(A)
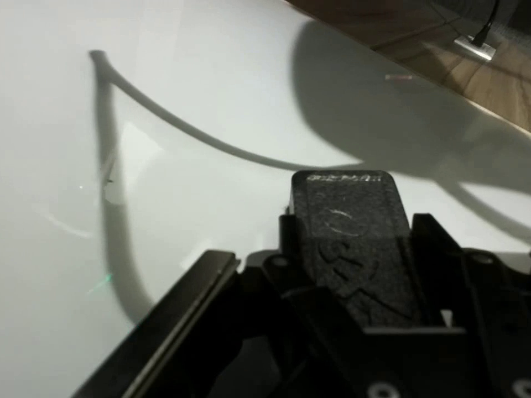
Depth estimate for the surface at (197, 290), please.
108 mm.
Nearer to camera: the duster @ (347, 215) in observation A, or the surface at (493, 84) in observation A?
The duster @ (347, 215) in observation A.
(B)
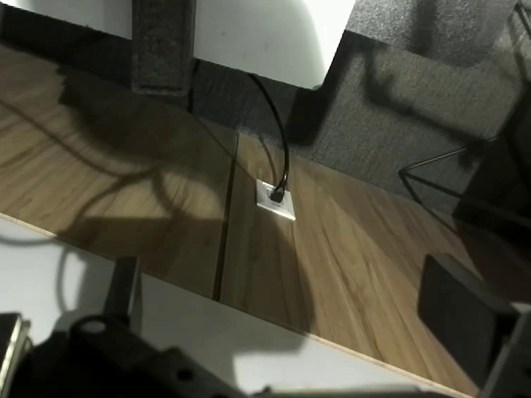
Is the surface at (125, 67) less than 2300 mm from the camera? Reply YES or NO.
YES.
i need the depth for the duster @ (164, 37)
412 mm.
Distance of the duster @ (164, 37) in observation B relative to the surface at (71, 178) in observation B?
453 mm.
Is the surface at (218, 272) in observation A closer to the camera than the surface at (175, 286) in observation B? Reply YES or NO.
YES.
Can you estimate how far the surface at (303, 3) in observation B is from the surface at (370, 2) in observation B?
98 mm.
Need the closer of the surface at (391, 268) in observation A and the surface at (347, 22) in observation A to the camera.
The surface at (391, 268) in observation A.
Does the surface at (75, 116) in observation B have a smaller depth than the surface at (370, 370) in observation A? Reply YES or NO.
NO.
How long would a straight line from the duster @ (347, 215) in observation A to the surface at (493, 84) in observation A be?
588 mm.
